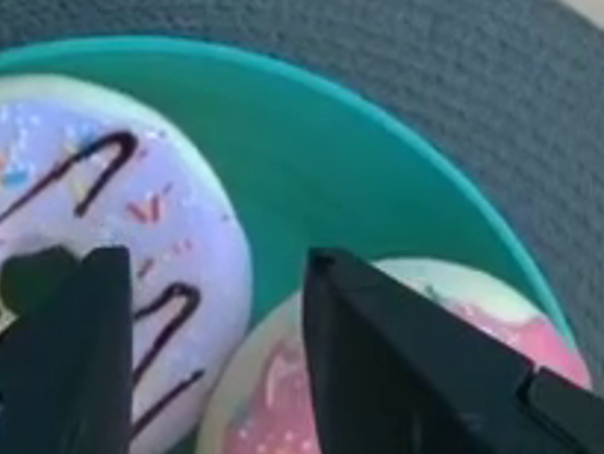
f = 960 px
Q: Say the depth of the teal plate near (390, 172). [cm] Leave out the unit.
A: 21.2
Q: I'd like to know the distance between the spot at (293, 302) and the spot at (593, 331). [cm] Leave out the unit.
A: 9.6
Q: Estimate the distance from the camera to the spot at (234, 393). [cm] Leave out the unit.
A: 18.2
